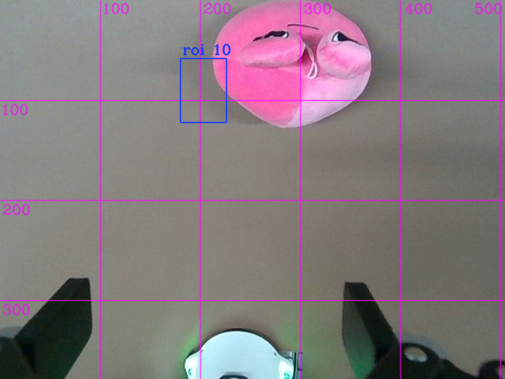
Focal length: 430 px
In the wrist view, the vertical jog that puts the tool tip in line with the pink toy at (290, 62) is 12 centimeters up.
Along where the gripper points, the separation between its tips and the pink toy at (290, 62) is 26 centimeters.
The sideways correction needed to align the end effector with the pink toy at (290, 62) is 5 centimeters right.
